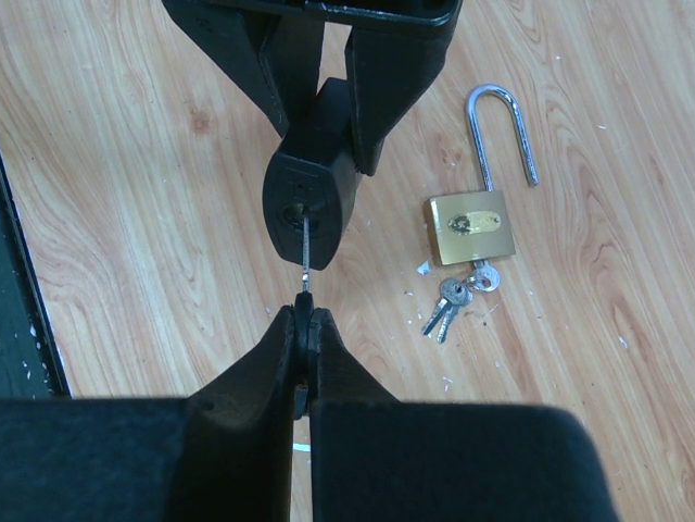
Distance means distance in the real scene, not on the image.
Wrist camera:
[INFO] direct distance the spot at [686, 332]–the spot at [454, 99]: 25 centimetres
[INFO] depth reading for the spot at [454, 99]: 34 centimetres
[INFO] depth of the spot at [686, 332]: 36 centimetres
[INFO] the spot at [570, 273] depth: 34 centimetres
